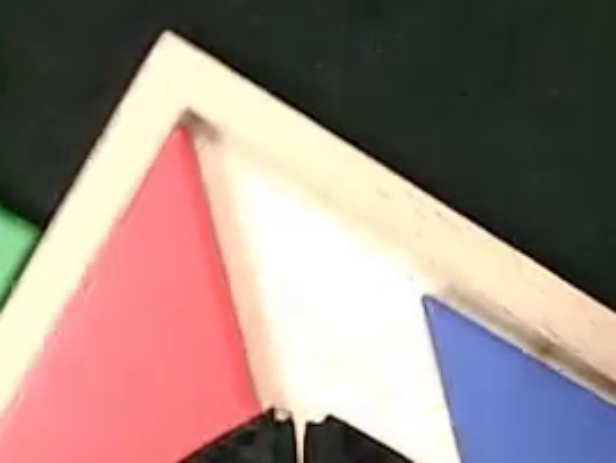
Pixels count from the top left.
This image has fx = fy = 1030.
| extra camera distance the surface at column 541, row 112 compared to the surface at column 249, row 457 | 7.0 centimeters |
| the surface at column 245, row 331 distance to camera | 19.9 centimeters |
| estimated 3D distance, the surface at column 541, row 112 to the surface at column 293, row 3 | 5.0 centimeters |
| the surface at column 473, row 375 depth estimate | 19.2 centimeters |
